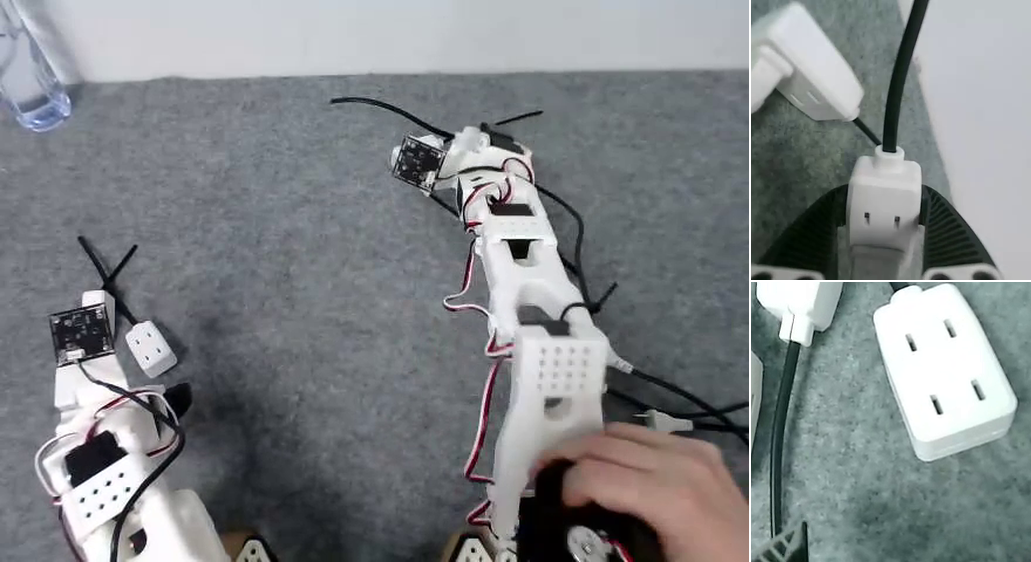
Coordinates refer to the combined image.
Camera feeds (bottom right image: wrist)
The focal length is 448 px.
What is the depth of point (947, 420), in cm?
12.4
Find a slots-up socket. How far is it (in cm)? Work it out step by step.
Location: (943, 369)
Opposite edges: (890, 385), (991, 349)
Size in pixels = √((991 - 890)² + (385 - 349)²) = 107 px
Real size ≈ 3.0 cm
Distance from the camera = focal length · real size / size in pixels = 448 · 3.0 / 107 = 12.6 cm
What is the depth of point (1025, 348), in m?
0.15
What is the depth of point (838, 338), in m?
0.16
